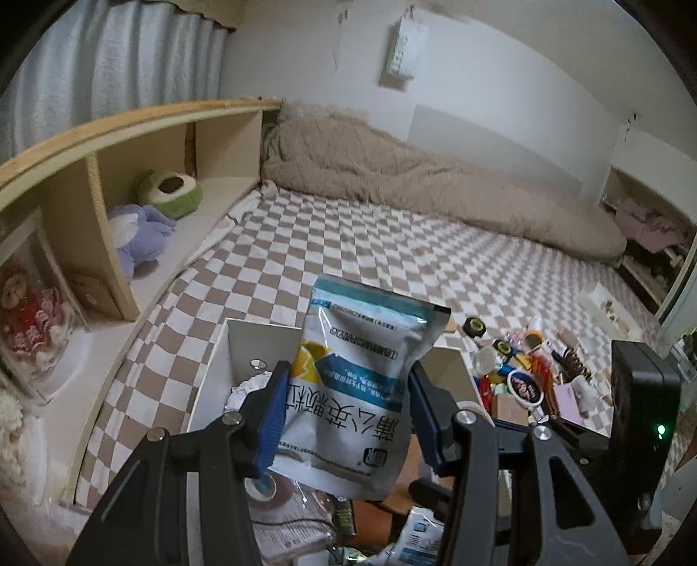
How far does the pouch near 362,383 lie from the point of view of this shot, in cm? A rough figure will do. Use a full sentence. Looking through the camera, the pouch near 362,383 is about 11 cm away.
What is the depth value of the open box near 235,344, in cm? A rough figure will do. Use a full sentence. The camera is separated from the open box near 235,344 by 26 cm.
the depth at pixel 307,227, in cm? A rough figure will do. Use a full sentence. The estimated depth of pixel 307,227 from the camera is 67 cm.
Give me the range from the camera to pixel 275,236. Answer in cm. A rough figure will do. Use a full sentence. The distance from the camera to pixel 275,236 is 60 cm.
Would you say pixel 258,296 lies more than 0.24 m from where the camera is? yes
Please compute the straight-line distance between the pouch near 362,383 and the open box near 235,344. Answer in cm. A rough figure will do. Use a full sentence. Taking depth into account, the pouch near 362,383 and the open box near 235,344 are 20 cm apart.
